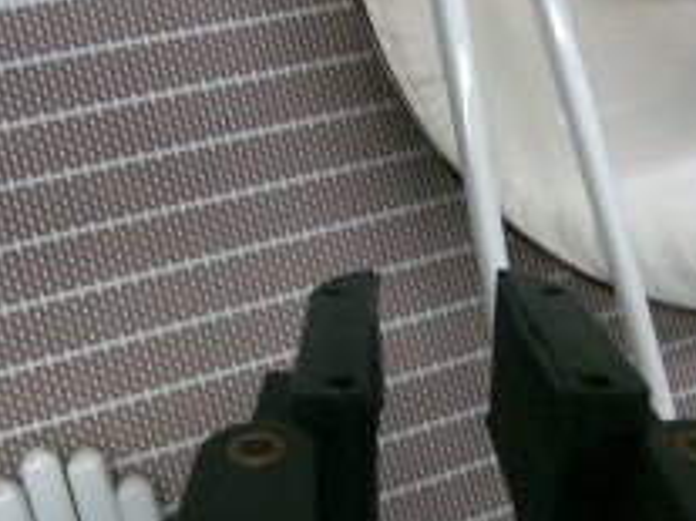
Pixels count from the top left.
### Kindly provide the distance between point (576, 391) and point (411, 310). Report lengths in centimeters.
10.0 centimeters

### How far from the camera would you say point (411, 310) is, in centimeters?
I'd estimate 17.3 centimeters.

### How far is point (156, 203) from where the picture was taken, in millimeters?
164 millimeters or so.

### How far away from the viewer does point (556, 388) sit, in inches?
It's about 3.0 inches away.

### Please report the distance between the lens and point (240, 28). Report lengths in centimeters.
I'd say 17.0 centimeters.

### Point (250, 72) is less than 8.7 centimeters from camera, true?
no

